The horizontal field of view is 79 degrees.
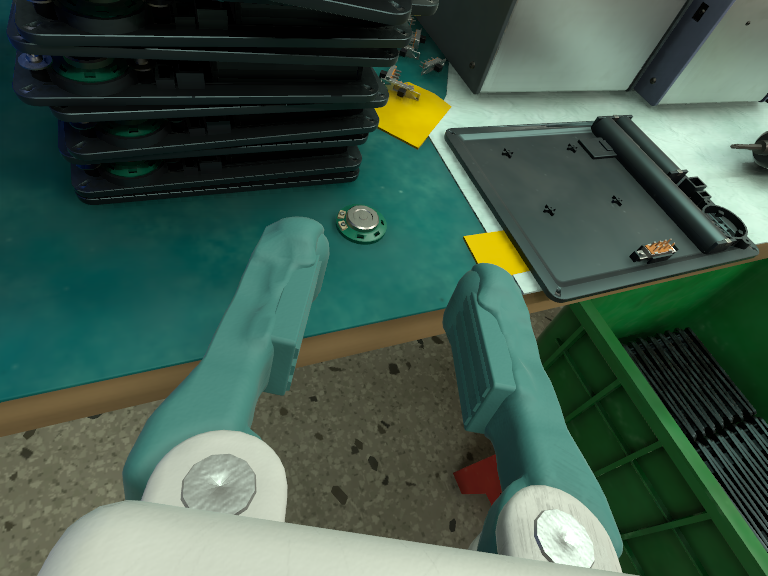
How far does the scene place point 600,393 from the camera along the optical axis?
1.601ft

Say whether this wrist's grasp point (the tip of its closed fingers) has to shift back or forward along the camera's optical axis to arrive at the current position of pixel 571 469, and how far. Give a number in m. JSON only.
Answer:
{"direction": "back", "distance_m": 0.042}

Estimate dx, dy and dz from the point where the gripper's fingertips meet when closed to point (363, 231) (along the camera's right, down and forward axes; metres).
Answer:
(-0.010, -0.022, 0.079)

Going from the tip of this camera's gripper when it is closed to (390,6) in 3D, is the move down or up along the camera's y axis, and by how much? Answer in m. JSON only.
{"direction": "up", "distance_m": 0.076}

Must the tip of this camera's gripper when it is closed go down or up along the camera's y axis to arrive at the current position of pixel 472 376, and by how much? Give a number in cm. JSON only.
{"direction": "down", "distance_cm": 2.2}

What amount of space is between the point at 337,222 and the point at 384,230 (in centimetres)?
2.1

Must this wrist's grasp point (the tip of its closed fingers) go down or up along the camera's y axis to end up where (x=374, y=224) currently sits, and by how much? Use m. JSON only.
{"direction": "up", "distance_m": 0.025}

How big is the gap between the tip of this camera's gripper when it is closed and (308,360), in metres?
0.08

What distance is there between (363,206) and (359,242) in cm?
1.8

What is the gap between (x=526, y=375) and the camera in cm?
9.6

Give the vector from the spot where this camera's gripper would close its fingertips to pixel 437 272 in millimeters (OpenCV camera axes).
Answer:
(22, -4, 79)

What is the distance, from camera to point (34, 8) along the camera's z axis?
13.0 cm

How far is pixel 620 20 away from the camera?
0.28 m

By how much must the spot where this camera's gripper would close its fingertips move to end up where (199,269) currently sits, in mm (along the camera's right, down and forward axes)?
(-72, -5, 55)

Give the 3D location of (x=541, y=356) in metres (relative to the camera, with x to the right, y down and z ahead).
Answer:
(0.198, 0.086, 0.582)

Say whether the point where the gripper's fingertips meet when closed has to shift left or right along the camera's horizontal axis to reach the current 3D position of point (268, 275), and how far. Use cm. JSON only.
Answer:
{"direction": "left", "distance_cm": 2.6}

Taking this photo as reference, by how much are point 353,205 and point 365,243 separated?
22 mm

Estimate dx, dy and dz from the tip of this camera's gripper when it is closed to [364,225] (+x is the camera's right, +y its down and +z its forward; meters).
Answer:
(-0.010, -0.025, 0.079)

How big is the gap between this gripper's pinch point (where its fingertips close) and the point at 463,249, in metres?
0.10

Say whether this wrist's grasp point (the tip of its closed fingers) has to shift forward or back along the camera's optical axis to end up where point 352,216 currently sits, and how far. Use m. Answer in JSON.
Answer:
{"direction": "forward", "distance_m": 0.080}
